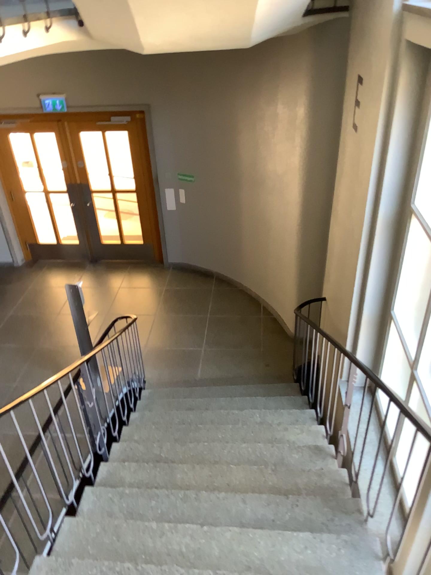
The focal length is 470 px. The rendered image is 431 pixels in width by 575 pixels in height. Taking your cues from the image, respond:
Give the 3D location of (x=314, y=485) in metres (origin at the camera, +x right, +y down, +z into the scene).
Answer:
(0.60, 1.23, 2.85)

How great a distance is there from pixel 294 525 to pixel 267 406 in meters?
1.79

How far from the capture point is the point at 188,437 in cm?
359

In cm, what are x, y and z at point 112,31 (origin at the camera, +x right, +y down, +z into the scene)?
(-74, -180, 341)

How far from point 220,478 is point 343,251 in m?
2.01

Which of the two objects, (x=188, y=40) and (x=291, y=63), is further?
(x=291, y=63)

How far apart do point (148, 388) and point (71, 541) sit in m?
2.42

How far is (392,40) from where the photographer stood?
2713 millimetres

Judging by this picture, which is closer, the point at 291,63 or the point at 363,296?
the point at 363,296

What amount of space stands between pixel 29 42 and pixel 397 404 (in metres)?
3.44

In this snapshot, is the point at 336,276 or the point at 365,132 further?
the point at 336,276

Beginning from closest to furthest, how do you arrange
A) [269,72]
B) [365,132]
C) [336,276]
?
[365,132] → [336,276] → [269,72]

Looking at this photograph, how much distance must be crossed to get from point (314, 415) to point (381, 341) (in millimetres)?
881

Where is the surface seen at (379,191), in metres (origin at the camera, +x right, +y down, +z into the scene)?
(1.13, -0.62, 3.24)

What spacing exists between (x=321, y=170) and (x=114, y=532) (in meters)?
3.64

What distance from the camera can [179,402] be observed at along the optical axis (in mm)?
4379

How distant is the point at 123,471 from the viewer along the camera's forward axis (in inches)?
122

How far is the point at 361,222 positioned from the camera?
3484 mm

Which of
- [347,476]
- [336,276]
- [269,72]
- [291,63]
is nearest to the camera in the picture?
[347,476]

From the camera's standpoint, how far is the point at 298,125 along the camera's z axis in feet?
15.5

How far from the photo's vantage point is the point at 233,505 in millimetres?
2627

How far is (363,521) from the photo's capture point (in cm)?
247

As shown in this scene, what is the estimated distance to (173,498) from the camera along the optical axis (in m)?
2.71
